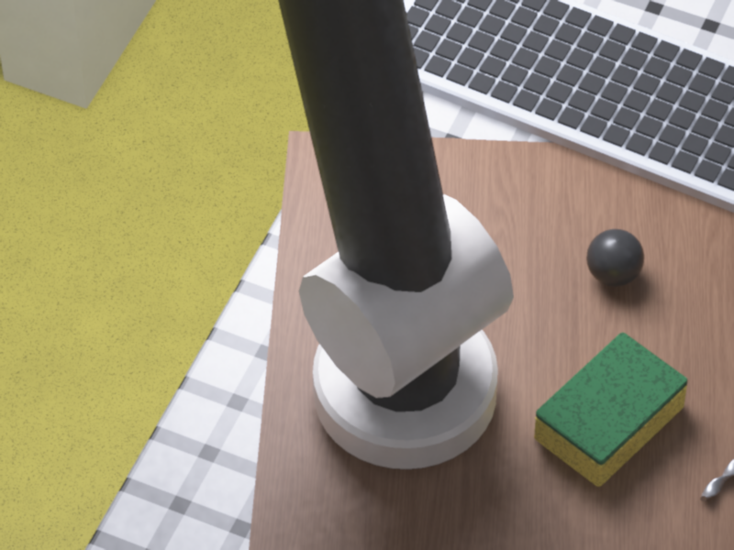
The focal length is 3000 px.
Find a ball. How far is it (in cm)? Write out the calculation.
Pixel: (615, 258)
Edges: (589, 244), (640, 270)
Span in the image = sqrt((640 - 589)^2 + (270 - 244)^2) = 57 px
Actual span: about 4.2 cm
Distance from the camera = focal length * actual span / span in the image = 3000 * 4.2 / 57 = 221.1 cm
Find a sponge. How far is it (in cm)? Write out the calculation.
Pixel: (610, 409)
Edges: (559, 457), (661, 359)
Span in the image = sqrt((661 - 559)^2 + (457 - 359)^2) = 141 px
Actual span: about 10.2 cm
Distance from the camera = focal length * actual span / span in the image = 3000 * 10.2 / 141 = 217.0 cm
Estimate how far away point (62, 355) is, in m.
3.218
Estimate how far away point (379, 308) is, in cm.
200.8
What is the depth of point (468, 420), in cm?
211.6
